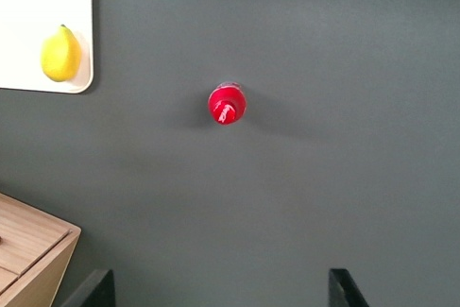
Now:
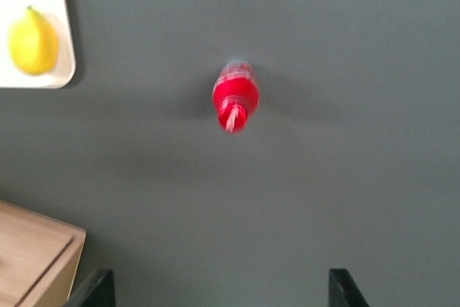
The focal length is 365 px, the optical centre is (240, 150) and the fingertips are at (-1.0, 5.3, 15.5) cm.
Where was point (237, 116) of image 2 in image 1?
[228, 111]
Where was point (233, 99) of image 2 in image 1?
[226, 101]
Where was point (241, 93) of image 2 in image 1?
[232, 97]
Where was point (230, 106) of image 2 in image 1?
[223, 105]
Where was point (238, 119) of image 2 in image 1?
[229, 113]
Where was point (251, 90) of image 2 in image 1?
[240, 97]
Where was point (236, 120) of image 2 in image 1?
[227, 113]
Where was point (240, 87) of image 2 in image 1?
[231, 93]
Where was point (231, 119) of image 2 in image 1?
[223, 114]
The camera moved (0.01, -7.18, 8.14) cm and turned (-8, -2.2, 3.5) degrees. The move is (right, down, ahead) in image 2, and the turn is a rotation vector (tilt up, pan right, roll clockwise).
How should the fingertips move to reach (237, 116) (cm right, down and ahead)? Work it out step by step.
Match in image 1: (228, 111)
Lens distortion: small
Without the rotation = (228, 111) rotated by (8, 2.2, -3.5) degrees = (238, 59)
Parallax in y = 59 - 116 = -57 px
Pixels from centre = 59 - 150 = -91 px
Depth = (focal length * move down - pixels from centre * move ahead) / parallax = (365 * (-7.18) - (-91) * 8.14) / (-57) = (-2620.7 - (-740.74)) / (-57) = -1879.96 / (-57) = 33.0 cm
Right of the camera = (x - centre x) * depth / focal length = (237 - 240) * 33.0 / 365 = -0.3 cm
Down from the camera = (y - centre y) * depth / focal length = (116 - 150) * 33.0 / 365 = -3.1 cm
Offset = (right, down, depth) - fingertips = (-0.3, -3.1, 33.0) - (-1.0, 5.3, 15.5) = (0.7, -8.4, 17.5) cm
If I closed now, would that point be between the fingertips? no
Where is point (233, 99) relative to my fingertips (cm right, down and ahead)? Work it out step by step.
Match in image 1: (226, 101)
Lens distortion: small
Without the rotation = (226, 101) rotated by (8, 2.2, -3.5) degrees = (235, 48)
Parallax in y = 48 - 99 = -51 px
Pixels from centre = 48 - 150 = -102 px
Depth = (focal length * move down - pixels from centre * move ahead) / parallax = (365 * (-7.18) - (-102) * 8.14) / (-51) = (-2620.7 - (-830.28)) / (-51) = -1790.42 / (-51) = 35.1 cm
Right of the camera = (x - centre x) * depth / focal length = (233 - 240) * 35.1 / 365 = -0.7 cm
Down from the camera = (y - centre y) * depth / focal length = (99 - 150) * 35.1 / 365 = -4.9 cm
Offset = (right, down, depth) - fingertips = (-0.7, -4.9, 35.1) - (-1.0, 5.3, 15.5) = (0.3, -10.2, 19.6) cm
If I closed now, would that point be between the fingertips? no
